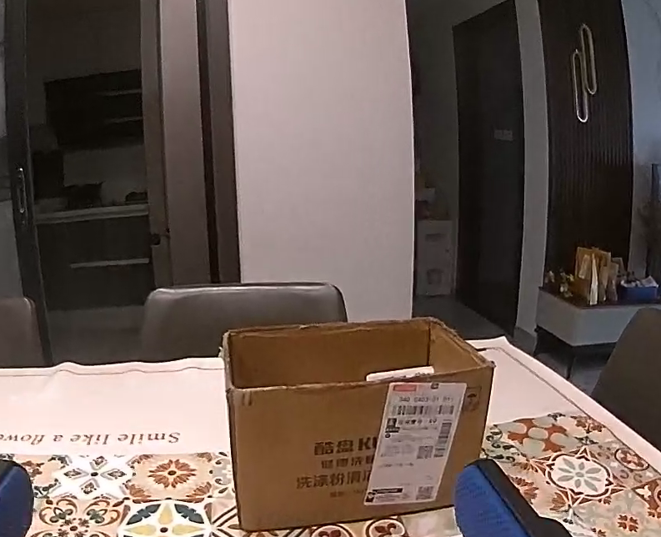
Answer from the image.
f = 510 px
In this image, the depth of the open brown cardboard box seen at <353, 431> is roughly 16.1 in.
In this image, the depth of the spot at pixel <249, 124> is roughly 60.5 in.
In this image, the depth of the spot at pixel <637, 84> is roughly 101.6 in.
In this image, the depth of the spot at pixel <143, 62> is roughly 66.2 in.
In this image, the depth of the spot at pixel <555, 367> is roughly 98.6 in.
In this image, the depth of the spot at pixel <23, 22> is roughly 54.9 in.
